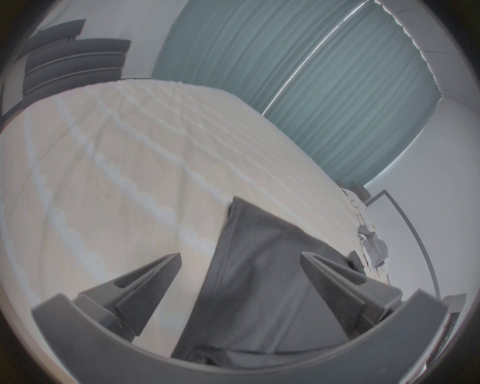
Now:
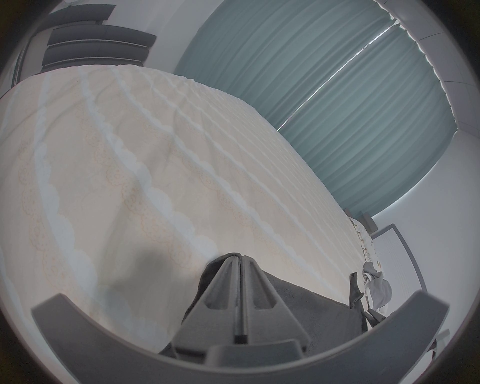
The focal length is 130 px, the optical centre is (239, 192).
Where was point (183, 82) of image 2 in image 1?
[175, 87]
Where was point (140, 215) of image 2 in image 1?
[189, 185]
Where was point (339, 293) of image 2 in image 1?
[332, 242]
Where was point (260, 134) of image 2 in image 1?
[248, 122]
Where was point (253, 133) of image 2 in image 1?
[242, 122]
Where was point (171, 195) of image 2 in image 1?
[202, 174]
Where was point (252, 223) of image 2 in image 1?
[253, 187]
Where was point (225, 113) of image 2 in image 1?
[215, 109]
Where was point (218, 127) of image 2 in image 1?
[214, 123]
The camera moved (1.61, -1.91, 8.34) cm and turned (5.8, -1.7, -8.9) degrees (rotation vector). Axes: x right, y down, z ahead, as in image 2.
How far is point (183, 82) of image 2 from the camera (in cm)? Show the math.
Match in image 1: (175, 87)
Lens distortion: too large to triangulate
Depth ≈ 32.5 cm
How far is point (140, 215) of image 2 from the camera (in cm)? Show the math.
Match in image 1: (189, 185)
Lens distortion: too large to triangulate
Depth ≈ 8.4 cm
